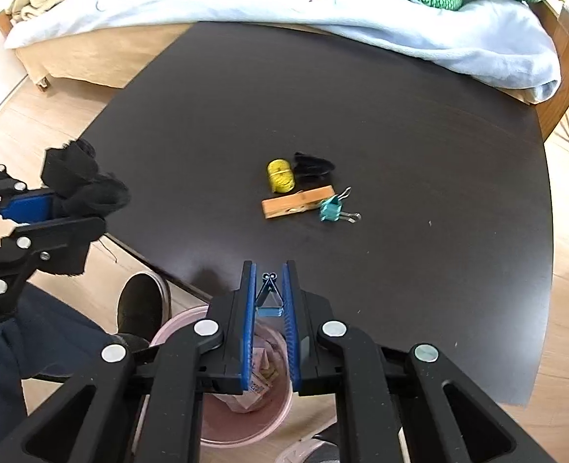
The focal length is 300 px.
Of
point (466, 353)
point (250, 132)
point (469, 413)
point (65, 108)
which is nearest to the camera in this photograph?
point (469, 413)

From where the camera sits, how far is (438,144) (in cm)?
28.1

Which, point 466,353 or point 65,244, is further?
point 466,353

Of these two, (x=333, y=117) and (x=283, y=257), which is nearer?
(x=283, y=257)

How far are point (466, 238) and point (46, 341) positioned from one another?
1.534ft

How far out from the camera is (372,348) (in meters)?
0.075

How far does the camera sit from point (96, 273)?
659mm

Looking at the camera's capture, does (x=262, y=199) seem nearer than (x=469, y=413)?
No

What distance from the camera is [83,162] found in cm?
11.9

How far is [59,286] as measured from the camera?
64.3 cm

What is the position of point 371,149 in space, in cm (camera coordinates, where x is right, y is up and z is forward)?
(8.7, 8.0, 28.3)

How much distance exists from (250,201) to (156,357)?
204 millimetres

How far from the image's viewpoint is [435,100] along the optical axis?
0.310 m

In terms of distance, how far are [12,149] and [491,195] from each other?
1.606m

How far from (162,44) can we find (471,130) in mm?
610

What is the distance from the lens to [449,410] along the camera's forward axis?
52 mm

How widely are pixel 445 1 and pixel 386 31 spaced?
15.0 centimetres

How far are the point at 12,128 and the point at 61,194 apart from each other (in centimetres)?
157.6

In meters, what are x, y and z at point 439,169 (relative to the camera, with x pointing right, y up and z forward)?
(0.156, 0.058, 0.268)

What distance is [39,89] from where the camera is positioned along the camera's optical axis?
1.073 meters

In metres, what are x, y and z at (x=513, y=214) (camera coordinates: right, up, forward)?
(0.234, 0.009, 0.240)

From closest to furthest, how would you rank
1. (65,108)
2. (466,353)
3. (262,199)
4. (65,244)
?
1. (65,244)
2. (466,353)
3. (262,199)
4. (65,108)

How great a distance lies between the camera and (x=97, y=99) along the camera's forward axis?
3.097 feet
